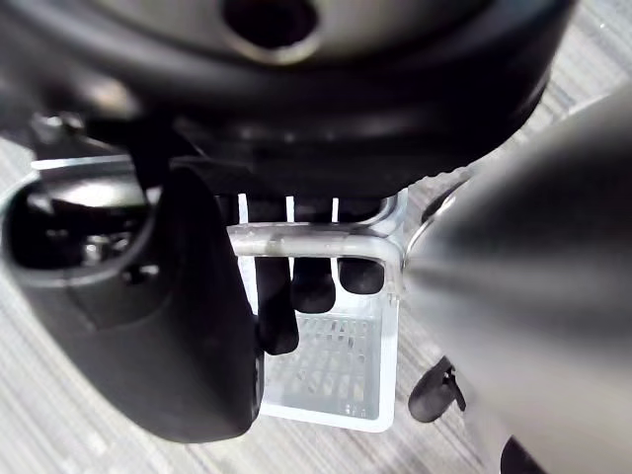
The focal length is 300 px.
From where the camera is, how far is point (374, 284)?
109 millimetres

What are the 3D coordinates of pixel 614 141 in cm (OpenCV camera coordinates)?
(6.7, -2.3, 6.6)

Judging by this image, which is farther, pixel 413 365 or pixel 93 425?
pixel 93 425

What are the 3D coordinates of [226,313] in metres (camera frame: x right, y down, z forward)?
(-0.020, 0.015, 0.063)

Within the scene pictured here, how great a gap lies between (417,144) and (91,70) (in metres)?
0.05

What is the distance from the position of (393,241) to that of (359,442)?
0.75m

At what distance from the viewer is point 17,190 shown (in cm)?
4.6

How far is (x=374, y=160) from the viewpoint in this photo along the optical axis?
58 millimetres

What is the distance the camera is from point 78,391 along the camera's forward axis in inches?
33.62

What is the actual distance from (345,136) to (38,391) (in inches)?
51.19

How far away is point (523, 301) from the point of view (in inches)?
2.77

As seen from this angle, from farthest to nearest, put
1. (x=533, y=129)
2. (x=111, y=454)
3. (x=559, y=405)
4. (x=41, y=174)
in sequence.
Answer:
(x=111, y=454) → (x=533, y=129) → (x=559, y=405) → (x=41, y=174)

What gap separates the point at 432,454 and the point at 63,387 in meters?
1.02

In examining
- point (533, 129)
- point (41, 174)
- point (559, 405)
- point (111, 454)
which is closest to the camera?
point (41, 174)

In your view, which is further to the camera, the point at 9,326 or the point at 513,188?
the point at 9,326

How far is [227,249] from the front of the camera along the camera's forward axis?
0.206 ft

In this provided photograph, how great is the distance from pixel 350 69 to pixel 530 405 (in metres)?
0.08

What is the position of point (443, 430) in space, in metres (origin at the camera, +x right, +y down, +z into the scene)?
(0.261, 0.401, 0.630)

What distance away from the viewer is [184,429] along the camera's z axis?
7.1 cm

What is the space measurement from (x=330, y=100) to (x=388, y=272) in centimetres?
6.8

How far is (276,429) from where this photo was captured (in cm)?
72.4

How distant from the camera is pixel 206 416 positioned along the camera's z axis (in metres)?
0.07

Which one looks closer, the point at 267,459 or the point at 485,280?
the point at 485,280
